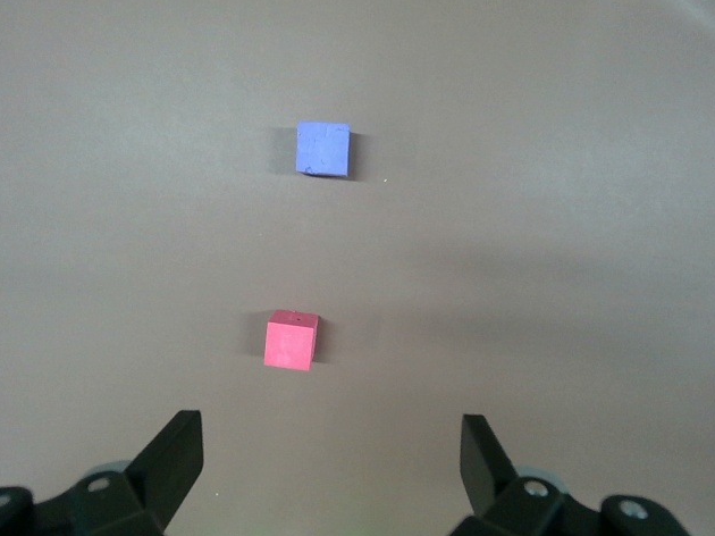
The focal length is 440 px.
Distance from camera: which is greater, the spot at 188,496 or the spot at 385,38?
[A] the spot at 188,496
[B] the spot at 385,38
[A] the spot at 188,496
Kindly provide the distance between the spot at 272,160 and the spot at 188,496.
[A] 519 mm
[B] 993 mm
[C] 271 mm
[A] 519 mm
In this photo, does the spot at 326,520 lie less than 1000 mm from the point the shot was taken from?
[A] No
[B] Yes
[B] Yes
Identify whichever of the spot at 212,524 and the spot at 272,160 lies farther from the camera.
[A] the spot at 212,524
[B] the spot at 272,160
[A] the spot at 212,524
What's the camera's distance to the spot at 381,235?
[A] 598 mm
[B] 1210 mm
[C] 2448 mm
[A] 598 mm
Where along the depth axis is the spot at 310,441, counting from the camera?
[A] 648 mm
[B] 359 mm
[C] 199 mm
[A] 648 mm
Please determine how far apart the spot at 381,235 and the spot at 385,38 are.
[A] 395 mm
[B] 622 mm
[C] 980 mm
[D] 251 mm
[D] 251 mm
